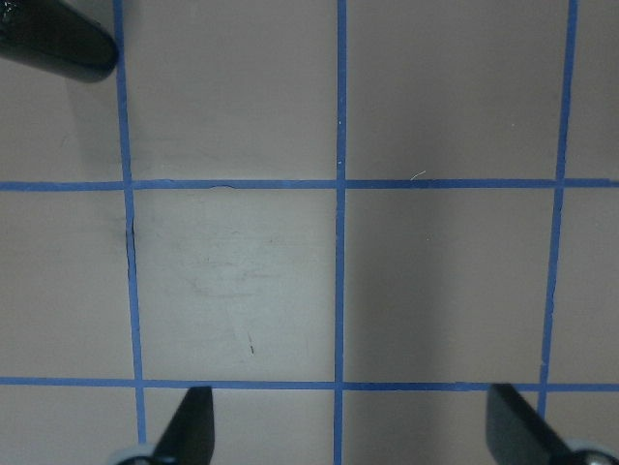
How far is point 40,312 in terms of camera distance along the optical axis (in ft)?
1.734

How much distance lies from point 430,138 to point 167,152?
291 mm

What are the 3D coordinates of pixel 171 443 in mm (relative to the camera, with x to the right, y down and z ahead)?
(-36, 53, 112)

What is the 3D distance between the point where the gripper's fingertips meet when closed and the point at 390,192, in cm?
36.1

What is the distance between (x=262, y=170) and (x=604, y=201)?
0.381 m

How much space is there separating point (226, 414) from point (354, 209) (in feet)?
0.953

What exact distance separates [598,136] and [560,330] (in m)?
0.221

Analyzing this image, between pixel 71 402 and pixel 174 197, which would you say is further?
pixel 71 402

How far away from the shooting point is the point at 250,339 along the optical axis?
52.7 cm

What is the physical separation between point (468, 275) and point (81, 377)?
474 mm

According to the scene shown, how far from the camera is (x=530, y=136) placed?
486 mm

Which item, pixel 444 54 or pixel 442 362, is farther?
pixel 442 362

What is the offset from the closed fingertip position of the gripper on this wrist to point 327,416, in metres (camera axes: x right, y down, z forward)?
(0.005, 0.163, 0.378)

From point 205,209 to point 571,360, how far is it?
18.01 inches

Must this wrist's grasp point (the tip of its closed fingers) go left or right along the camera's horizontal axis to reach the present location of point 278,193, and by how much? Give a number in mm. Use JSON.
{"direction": "left", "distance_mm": 52}

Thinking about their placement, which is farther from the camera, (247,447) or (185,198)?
(247,447)

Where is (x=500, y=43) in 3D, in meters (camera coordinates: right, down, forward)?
(0.198, -0.199, 0.473)

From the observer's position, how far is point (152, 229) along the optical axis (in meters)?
0.511

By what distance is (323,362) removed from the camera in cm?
52.9

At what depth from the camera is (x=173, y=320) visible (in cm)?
52.6

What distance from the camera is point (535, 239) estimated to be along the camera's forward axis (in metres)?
0.501

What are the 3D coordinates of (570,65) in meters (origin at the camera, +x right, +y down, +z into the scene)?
(0.273, -0.177, 0.474)

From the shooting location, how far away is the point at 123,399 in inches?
21.33

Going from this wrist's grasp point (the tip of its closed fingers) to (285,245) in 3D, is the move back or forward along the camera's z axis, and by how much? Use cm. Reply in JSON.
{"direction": "forward", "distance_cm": 35.0}

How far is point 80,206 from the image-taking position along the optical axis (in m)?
0.509
